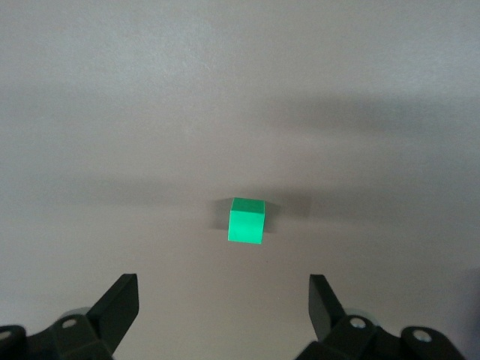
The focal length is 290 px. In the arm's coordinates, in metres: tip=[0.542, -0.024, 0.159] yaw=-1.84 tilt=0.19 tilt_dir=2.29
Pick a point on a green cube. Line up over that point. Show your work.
Green cube: at (247, 211)
Going straight down, the gripper lands at: (242, 221)
Error right in the picture: about 0.005 m
Error up in the picture: about 0.010 m
Picture right, in the arm's axes = (cos(yaw), sin(yaw)) = (cos(-1.84), sin(-1.84)) = (-0.266, -0.964)
Picture up, in the arm's axes = (-sin(yaw), cos(yaw)) = (0.964, -0.266)
Move = error right * picture right + error up * picture up = 0.005 * (-0.266, -0.964) + 0.010 * (0.964, -0.266) = (0.008, -0.007) m
Target = tip + move = (0.542, -0.024) + (0.008, -0.007) = (0.550, -0.031) m
Distance to move = sqrt(0.008^2 + (-0.007)^2) = 0.011 m
Lined up already (within 0.02 m)? 0.011 < 0.02, so yes
